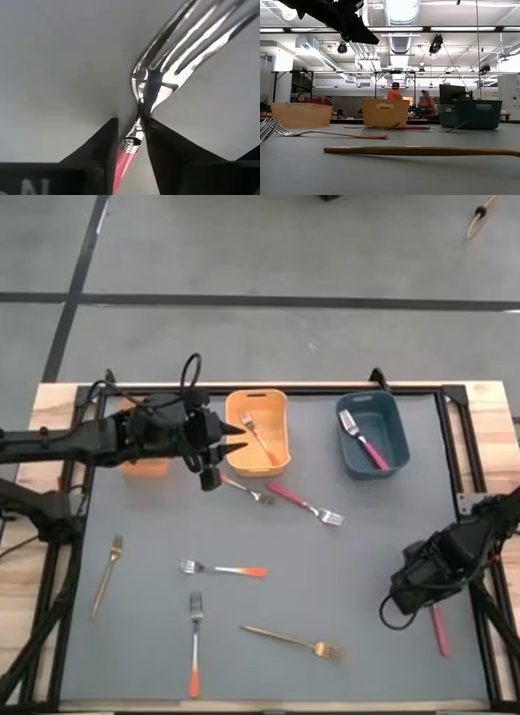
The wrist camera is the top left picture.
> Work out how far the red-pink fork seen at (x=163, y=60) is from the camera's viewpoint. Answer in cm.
8.0
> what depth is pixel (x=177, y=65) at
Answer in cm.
8.1
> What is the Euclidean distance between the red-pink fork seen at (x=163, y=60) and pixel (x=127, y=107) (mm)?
30
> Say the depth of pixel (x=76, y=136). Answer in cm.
11.0
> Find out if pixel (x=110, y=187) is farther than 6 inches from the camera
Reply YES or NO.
NO.
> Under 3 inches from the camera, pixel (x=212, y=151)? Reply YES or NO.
NO.
